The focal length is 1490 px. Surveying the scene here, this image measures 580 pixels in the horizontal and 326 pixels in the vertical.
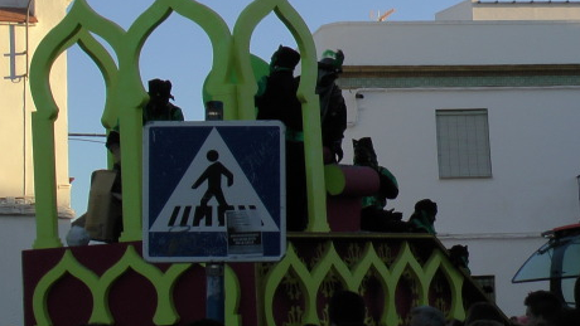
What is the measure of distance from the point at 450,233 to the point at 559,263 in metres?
8.45

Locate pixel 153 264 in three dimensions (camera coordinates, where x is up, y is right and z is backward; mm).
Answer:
(-675, -906, -9969)

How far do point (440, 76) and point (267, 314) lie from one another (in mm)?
18961

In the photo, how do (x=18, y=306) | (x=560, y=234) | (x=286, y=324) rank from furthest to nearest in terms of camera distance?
(x=18, y=306)
(x=560, y=234)
(x=286, y=324)

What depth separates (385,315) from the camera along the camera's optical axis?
35.4ft

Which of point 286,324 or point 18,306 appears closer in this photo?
point 286,324

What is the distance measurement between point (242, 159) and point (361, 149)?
598 cm

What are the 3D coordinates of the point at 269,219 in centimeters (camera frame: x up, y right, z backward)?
(-26, -9, -684)

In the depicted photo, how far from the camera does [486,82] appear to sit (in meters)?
28.5

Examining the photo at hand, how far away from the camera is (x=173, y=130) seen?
22.5 feet

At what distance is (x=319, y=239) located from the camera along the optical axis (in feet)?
34.3

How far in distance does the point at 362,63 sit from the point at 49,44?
57.5ft

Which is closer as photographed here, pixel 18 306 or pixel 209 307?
pixel 209 307

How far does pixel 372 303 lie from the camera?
1097cm

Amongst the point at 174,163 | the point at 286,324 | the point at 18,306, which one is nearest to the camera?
the point at 174,163

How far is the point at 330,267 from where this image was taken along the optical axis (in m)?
10.4

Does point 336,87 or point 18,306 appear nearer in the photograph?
point 336,87

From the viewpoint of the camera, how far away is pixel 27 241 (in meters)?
24.5

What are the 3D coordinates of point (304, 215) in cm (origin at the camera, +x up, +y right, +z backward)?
(-39, 11, -1094)

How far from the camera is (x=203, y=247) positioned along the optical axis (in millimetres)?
6784

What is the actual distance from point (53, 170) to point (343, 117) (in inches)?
89.2

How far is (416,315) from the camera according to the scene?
8.34 m

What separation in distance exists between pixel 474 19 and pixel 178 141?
83.4 feet
